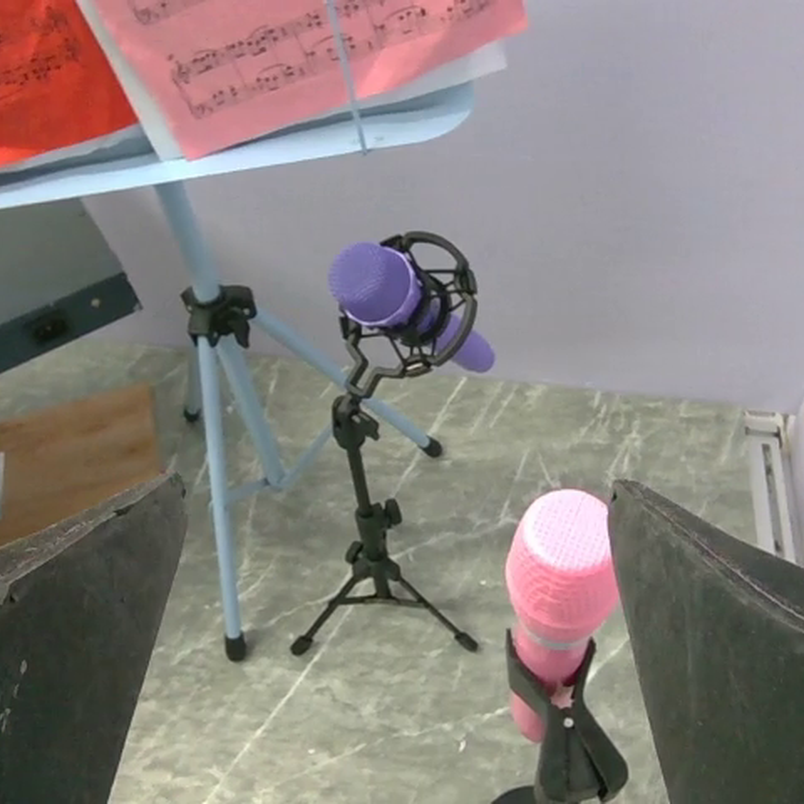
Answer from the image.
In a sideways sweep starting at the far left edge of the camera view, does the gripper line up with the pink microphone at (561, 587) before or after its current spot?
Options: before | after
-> after
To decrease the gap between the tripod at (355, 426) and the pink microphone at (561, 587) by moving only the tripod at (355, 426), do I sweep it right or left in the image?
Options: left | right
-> right
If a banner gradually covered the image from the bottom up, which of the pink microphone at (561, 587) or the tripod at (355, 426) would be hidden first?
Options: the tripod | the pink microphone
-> the pink microphone
